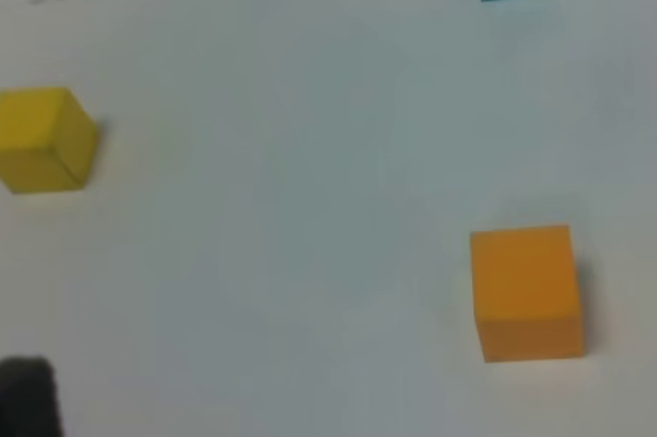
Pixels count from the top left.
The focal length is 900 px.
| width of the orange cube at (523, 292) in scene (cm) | 4.0 |
